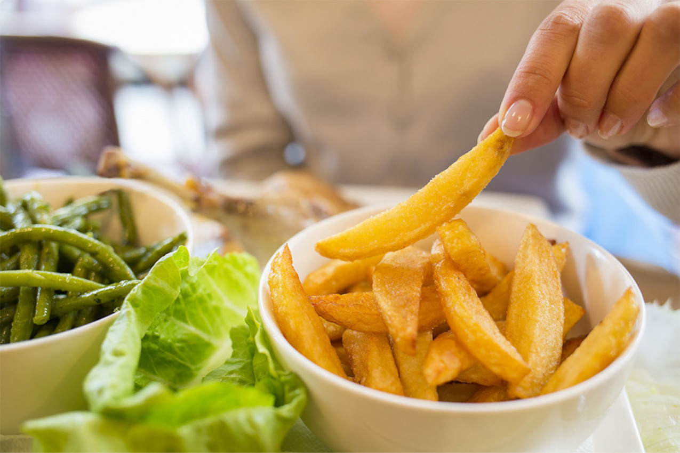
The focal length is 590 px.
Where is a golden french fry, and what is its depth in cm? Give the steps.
Pixel: (423, 205)
Edges: (328, 257), (512, 143)
Apparent span = √((512 − 328)² + (257 − 143)²) = 216 px
Real span ≈ 7.7 cm
Depth = focal length × real span ÷ apparent span = 590 × 7.7 ÷ 216 = 21.0 cm
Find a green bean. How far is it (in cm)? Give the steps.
Pixel: (25, 295)
Edges: (20, 341), (31, 242)
Apparent span = √((31 − 20)² + (341 − 242)²) = 100 px
Real span ≈ 3.9 cm
Depth = focal length × real span ÷ apparent span = 590 × 3.9 ÷ 100 = 23.0 cm
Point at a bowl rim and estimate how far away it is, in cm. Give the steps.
Pixel: (450, 404)
Edges: (263, 320), (633, 353)
Apparent span = √((633 − 263)² + (353 − 320)²) = 371 px
Real span ≈ 11.0 cm
Depth = focal length × real span ÷ apparent span = 590 × 11.0 ÷ 371 = 17.5 cm
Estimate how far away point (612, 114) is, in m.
0.24
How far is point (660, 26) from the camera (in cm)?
21.1
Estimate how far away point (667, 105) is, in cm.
24.3
